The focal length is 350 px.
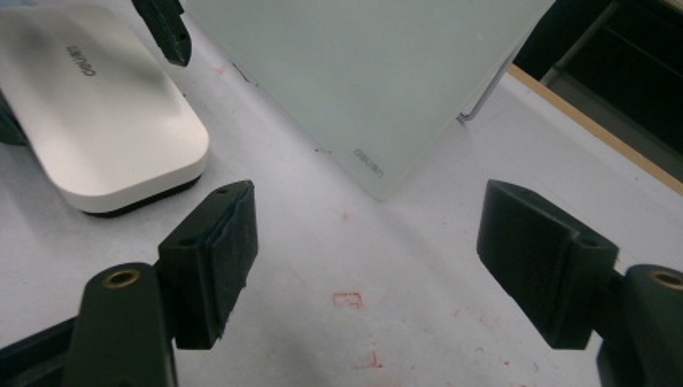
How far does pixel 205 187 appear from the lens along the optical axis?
0.170 meters

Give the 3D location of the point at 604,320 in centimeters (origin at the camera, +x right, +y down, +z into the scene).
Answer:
(5.1, 2.5, 6.8)

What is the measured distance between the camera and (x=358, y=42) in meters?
0.189

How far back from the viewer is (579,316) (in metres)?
0.072

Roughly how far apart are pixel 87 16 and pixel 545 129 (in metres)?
0.364

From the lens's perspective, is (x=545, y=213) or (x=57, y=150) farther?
(x=57, y=150)

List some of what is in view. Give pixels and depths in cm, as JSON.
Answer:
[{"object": "eraser", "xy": [87, 121], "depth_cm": 14.5}, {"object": "whiteboard", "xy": [371, 73], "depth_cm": 18.8}]

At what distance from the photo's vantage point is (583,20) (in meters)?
1.340

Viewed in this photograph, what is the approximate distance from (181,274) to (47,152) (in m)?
0.108

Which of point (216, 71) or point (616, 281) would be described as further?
point (216, 71)

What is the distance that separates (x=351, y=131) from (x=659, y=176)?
399 mm

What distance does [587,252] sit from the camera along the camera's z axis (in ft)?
0.223

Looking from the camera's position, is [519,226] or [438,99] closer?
[519,226]

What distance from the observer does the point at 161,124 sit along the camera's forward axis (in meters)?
0.156

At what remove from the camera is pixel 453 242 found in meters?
0.202

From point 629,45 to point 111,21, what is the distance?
67.68 inches

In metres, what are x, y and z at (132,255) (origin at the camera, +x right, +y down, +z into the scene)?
(-0.083, 0.025, 0.139)

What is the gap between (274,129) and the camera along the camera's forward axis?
0.212m
